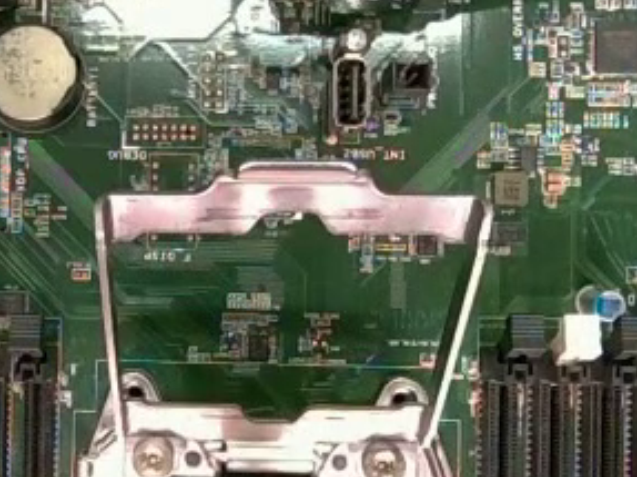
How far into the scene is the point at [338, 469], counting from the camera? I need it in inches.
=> Approx. 7.0in
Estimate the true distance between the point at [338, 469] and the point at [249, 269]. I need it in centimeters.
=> Approx. 4.4cm
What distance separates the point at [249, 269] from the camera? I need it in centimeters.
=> Approx. 18.4cm
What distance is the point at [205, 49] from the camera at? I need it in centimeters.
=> Approx. 18.7cm
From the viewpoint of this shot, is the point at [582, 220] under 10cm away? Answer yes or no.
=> No
